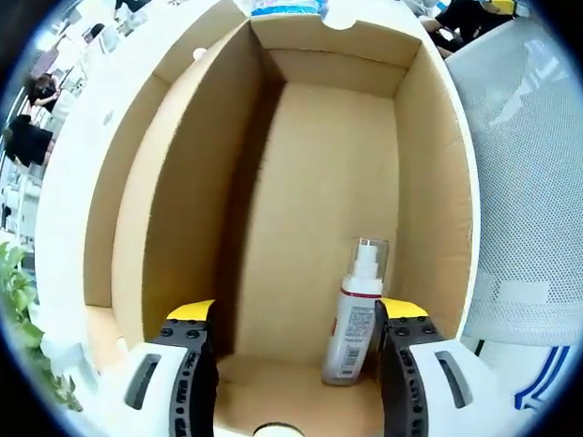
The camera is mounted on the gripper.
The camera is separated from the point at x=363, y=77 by 155 mm.
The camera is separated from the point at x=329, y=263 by 157 mm.
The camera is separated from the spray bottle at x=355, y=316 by 107 mm.
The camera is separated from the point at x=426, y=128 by 108 mm.
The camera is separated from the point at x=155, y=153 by 93 mm.
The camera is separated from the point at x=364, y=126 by 173 mm.
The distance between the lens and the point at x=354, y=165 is 168 mm.
